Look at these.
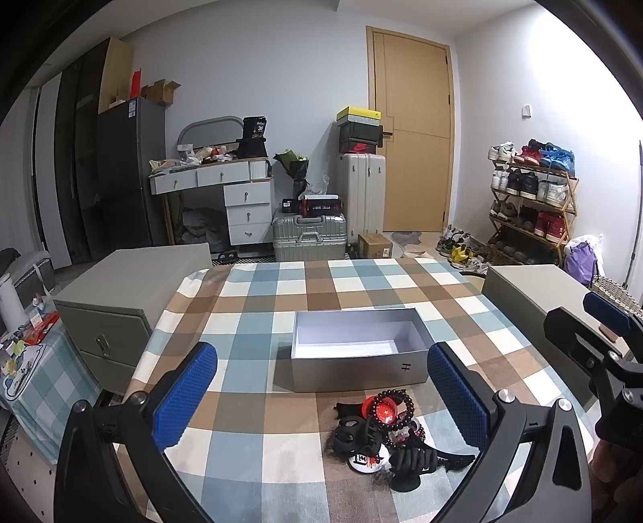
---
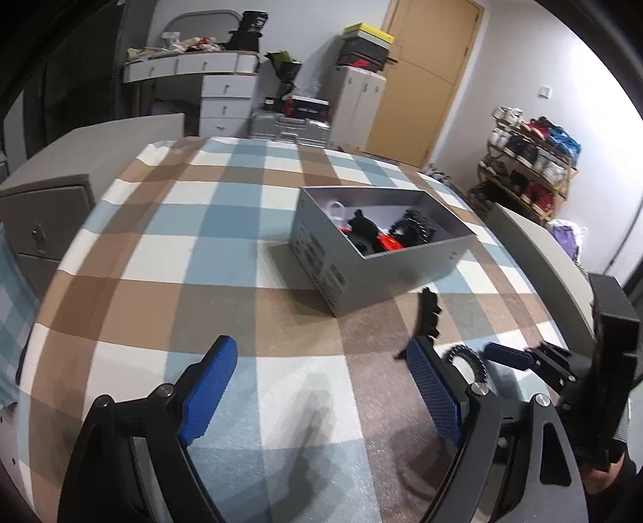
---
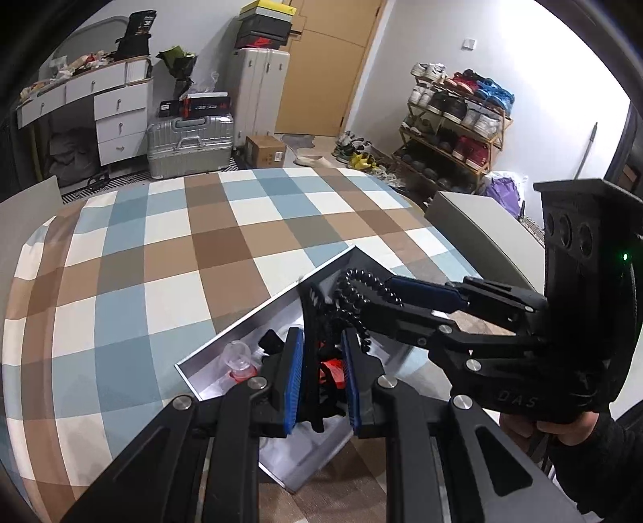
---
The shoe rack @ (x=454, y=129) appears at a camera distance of 119.1 centimetres.
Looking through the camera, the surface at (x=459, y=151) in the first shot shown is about 202.9 centimetres away.
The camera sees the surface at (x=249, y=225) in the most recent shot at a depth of 31.2 centimetres.
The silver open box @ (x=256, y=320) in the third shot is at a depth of 16.5 centimetres.
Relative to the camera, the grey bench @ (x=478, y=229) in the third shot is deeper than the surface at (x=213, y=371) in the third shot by 24.5 centimetres.
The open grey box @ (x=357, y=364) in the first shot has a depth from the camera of 27.4 centimetres.
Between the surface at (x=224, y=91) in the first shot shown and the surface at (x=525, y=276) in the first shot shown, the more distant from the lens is the surface at (x=224, y=91) in the first shot shown.
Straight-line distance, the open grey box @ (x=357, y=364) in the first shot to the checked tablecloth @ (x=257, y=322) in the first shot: 22.5 centimetres.
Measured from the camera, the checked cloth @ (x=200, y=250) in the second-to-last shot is 21.3 centimetres away.
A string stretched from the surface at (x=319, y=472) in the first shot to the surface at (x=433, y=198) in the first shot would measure 256.8 centimetres.
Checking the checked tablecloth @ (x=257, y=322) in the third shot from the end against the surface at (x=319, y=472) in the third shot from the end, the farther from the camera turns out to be the checked tablecloth @ (x=257, y=322) in the third shot from the end.
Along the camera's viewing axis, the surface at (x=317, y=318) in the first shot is 35.7 centimetres out.
